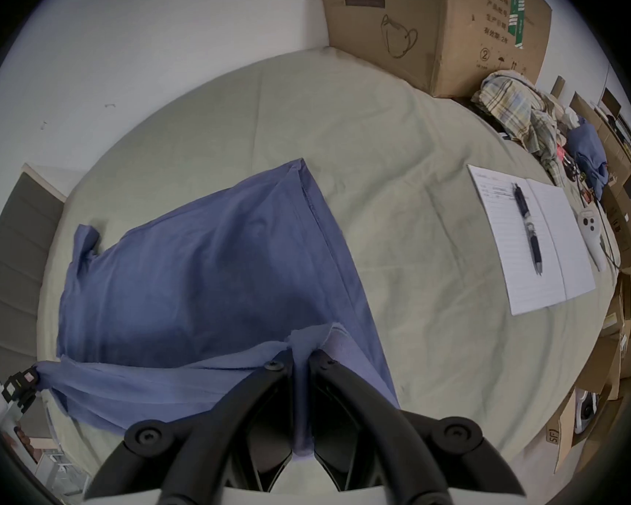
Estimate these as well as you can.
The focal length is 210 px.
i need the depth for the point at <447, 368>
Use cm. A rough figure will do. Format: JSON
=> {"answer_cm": 14}
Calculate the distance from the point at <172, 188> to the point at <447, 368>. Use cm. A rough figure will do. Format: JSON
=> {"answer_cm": 41}
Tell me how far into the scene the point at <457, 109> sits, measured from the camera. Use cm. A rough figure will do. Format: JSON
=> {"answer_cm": 30}
